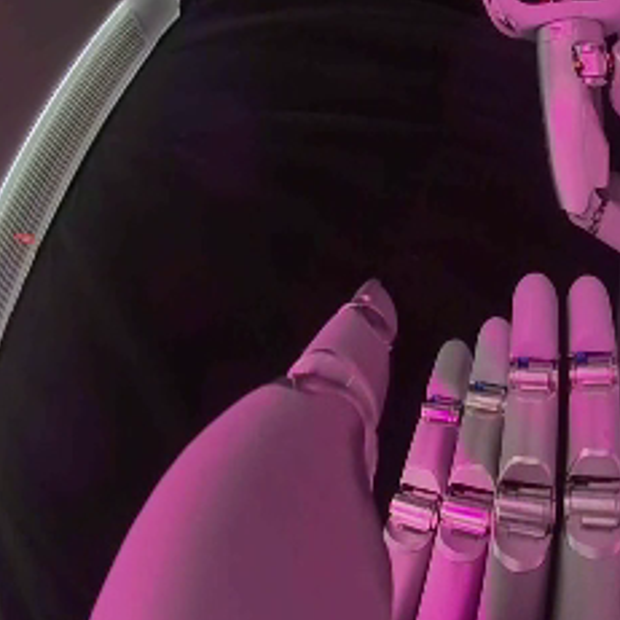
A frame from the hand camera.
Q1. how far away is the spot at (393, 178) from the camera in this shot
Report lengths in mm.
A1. I'd estimate 810 mm.

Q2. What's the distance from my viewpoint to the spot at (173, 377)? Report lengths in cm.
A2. 80.0 cm or so.

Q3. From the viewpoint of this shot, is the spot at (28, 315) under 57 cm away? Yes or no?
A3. No

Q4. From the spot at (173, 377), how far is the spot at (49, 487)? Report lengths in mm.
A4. Approximately 486 mm.

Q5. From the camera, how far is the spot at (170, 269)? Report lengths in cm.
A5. Around 92.3 cm.

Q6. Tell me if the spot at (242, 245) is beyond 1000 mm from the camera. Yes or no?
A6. No

